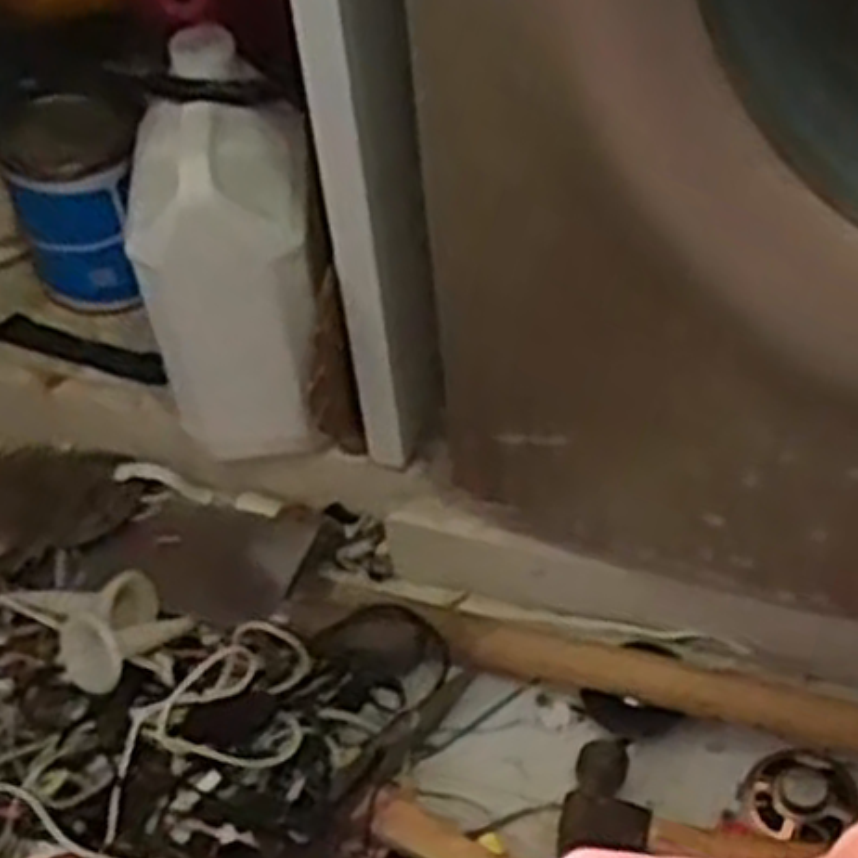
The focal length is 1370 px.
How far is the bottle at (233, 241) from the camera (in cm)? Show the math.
Edges: (219, 27), (219, 459)
Physical size ≈ 26.6 cm
Size in the image = 459 − 27 = 432 px
Depth = focal length × physical size / size in the image = 1370 × 26.6 / 432 = 84.4 cm
